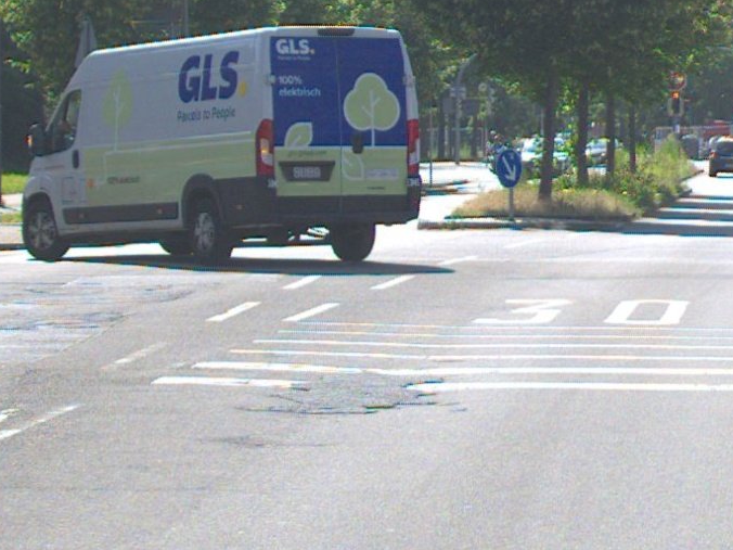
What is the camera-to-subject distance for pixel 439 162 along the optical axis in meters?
40.4

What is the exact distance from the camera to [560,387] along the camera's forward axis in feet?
70.6

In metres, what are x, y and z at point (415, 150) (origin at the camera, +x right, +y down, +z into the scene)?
(0.53, -1.34, 40.32)

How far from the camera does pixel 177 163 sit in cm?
4212

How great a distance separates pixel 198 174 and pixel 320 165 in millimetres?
2413

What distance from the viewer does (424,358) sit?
24164mm

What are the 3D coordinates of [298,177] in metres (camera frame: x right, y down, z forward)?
(-0.73, -1.03, 39.68)

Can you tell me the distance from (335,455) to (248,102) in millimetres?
23703

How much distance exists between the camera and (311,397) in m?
20.6

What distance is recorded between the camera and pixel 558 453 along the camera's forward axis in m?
17.2

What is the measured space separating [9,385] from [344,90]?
61.9 ft

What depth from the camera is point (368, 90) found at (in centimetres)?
3999

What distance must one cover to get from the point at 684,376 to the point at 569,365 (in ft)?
4.55

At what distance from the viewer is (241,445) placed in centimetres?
1767

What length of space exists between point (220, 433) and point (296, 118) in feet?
70.4

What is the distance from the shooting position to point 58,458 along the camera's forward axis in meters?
16.9

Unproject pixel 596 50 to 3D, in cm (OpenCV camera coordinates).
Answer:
(379, -367, 6111)
